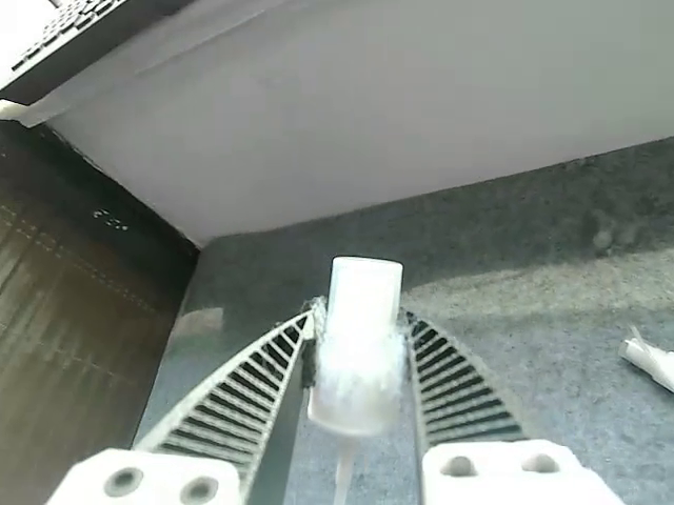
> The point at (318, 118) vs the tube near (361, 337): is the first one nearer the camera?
No.
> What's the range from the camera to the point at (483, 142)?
The camera is separated from the point at (483, 142) by 42.2 centimetres.
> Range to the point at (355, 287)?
The point at (355, 287) lies at roughly 12.5 centimetres from the camera.
